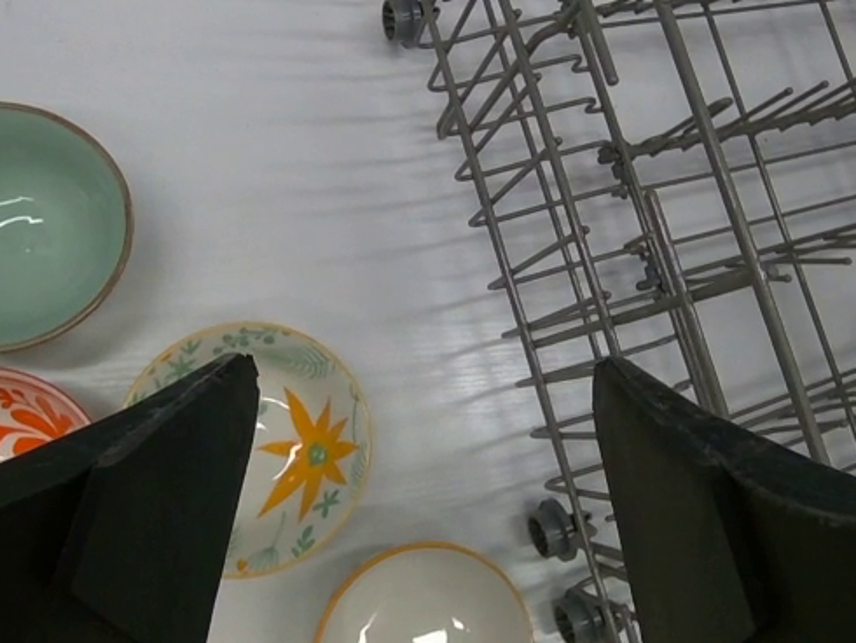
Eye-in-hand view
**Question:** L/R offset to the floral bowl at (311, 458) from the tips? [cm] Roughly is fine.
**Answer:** left by 7

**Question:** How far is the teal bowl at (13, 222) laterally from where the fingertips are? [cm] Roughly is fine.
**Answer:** left by 22

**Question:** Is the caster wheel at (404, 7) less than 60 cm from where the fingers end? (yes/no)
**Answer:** Yes

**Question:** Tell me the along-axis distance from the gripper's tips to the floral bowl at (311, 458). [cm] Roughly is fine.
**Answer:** 9

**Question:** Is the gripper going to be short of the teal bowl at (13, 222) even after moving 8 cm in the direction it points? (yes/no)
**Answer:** Yes

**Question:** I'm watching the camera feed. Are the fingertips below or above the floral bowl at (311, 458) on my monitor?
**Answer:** Above

